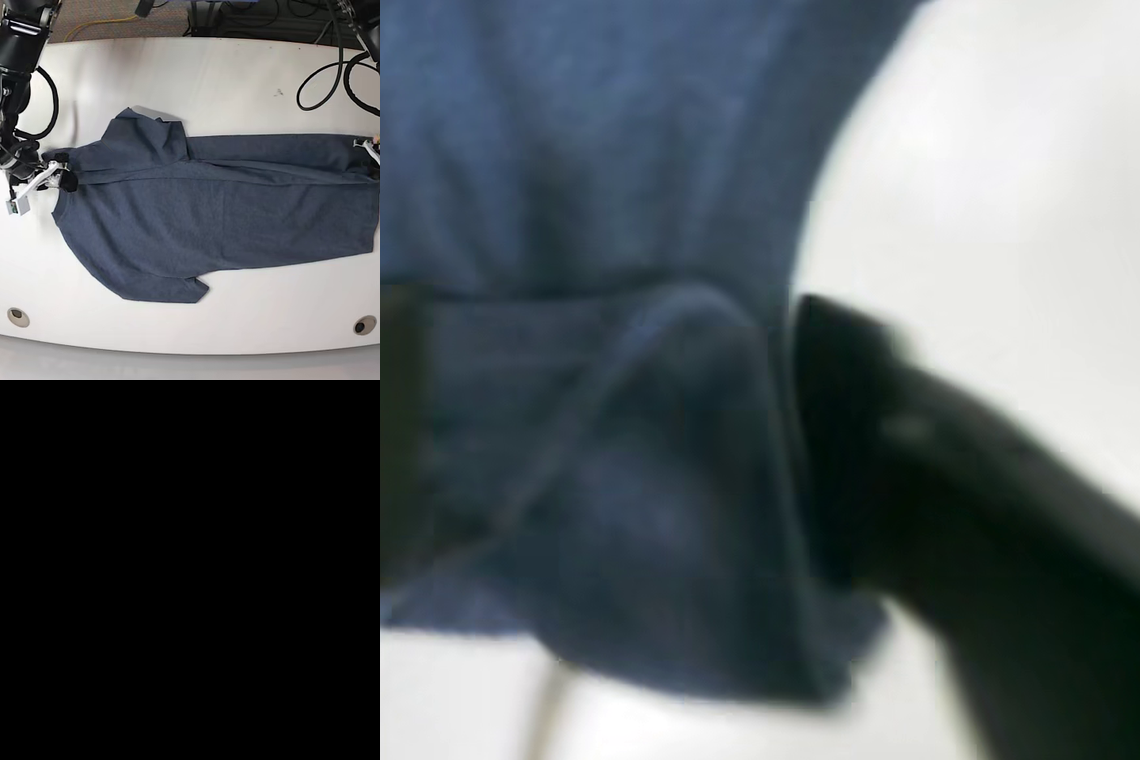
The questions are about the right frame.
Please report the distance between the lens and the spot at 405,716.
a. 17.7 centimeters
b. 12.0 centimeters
a
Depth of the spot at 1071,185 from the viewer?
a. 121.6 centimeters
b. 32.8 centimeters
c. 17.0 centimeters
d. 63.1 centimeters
c
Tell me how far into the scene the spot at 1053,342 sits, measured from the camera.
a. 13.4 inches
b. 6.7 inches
b
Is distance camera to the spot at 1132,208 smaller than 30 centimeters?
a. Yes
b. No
a
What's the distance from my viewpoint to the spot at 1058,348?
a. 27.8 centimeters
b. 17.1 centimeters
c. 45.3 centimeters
b
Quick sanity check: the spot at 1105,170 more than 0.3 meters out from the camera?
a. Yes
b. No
b
